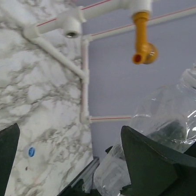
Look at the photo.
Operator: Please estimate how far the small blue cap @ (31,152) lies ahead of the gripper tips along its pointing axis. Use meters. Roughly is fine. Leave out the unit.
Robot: 0.11
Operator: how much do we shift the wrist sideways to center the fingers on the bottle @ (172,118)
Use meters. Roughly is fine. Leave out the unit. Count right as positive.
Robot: +0.10
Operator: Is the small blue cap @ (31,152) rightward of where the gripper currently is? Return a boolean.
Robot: false
